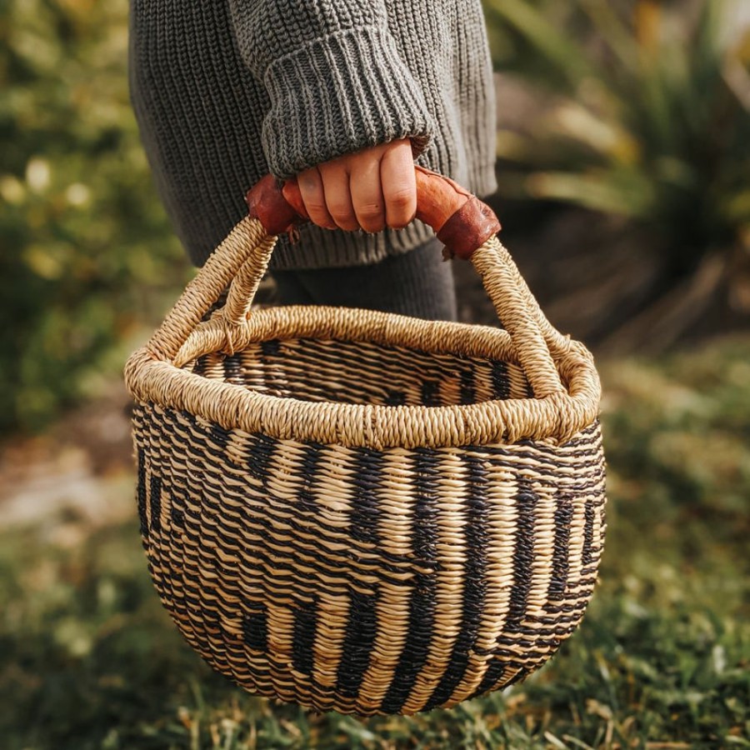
Calculate the distance from the brown leather wrap on handle at column 432, row 210 to the ribbed sweater cuff at column 340, row 101. Report lengths in centimetres. Number only.
7.7
Please tell me the depth of the ribbed sweater cuff as seen from the camera. Report lengths in centimetres. Number only.
64.3
So how far away from us is the basket rim in this picture in centimetres? Number only.
63.2
Could you check if the bolga basket at column 367, row 479 is closer to the camera than 90 cm? (yes/no)
yes
The brown leather wrap on handle at column 432, row 210 — depth in centimetres? Number only.
67.7
